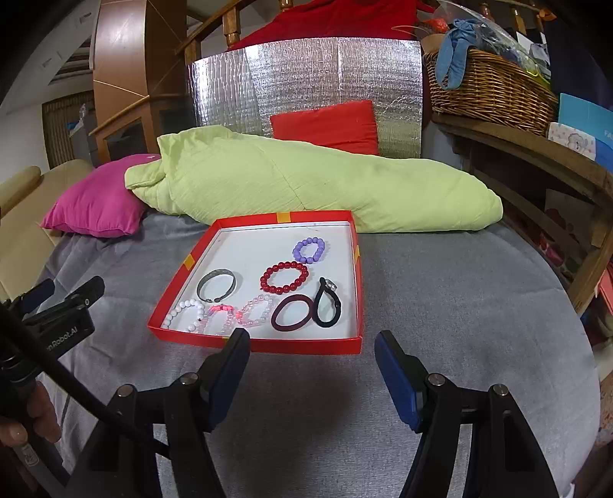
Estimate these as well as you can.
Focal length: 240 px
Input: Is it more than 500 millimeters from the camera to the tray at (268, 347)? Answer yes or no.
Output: No
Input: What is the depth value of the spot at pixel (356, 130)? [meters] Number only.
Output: 0.763
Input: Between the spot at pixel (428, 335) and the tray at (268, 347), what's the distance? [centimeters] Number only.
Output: 17.7
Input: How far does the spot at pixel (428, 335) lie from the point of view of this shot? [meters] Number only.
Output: 0.238
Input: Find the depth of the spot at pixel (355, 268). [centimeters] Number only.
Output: 31.1
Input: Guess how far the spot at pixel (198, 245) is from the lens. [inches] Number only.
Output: 14.9
